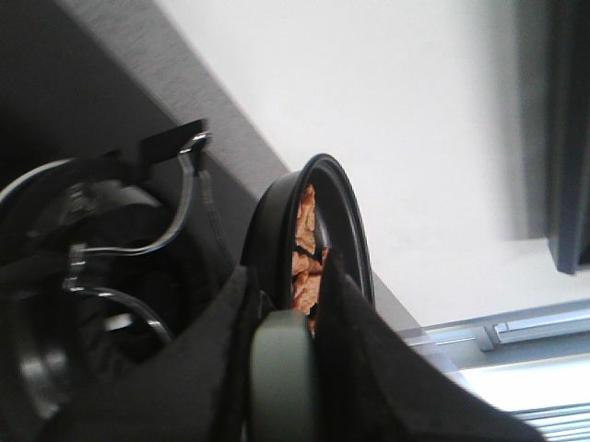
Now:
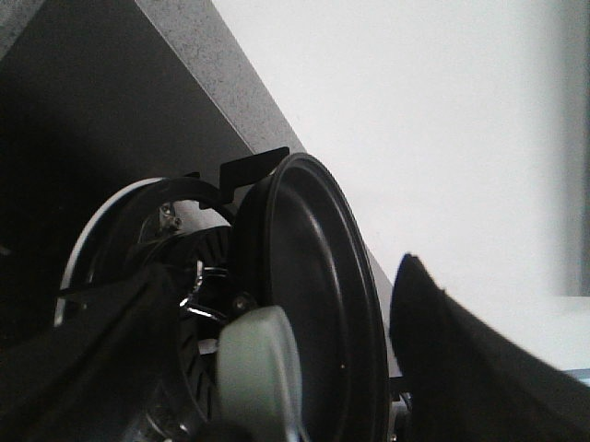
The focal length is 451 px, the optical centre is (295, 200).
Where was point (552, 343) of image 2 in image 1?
[507, 285]
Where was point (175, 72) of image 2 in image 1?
[82, 47]
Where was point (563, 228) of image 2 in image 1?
[505, 178]
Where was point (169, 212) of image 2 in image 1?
[80, 193]
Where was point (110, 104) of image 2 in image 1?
[3, 88]
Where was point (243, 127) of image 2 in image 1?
[170, 99]
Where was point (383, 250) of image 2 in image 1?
hidden
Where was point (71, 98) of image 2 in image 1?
out of view
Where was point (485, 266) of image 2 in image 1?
[436, 219]
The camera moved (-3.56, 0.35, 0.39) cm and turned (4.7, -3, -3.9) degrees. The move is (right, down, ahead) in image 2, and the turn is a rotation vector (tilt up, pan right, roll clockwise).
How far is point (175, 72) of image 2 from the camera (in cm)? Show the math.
In image 1: (82, 47)
Lens distortion: small
Corrected for the turn = (82, 47) rotated by (-4.7, 3, 3.9) degrees = (124, 78)
Disparity in x = 124 - 175 = -51 px
Pixels from centre = 124 - 295 = -171 px
Depth = (focal length × move right - pixels from centre × move ahead) / disparity = (451 × (-3.56) - (-171) × 0.39) / (-51) = (-1605.56 - (-66.69)) / (-51) = -1538.87 / (-51) = 30.2 cm
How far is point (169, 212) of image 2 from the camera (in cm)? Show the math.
In image 1: (80, 193)
Lens distortion: small
Corrected for the turn = (80, 193) rotated by (-4.7, 3, 3.9) degrees = (108, 216)
Disparity in x = 108 - 169 = -61 px
Pixels from centre = 108 - 295 = -187 px
Depth = (focal length × move right - pixels from centre × move ahead) / disparity = (451 × (-3.56) - (-187) × 0.39) / (-61) = (-1605.56 - (-72.93)) / (-61) = -1532.63 / (-61) = 25.1 cm
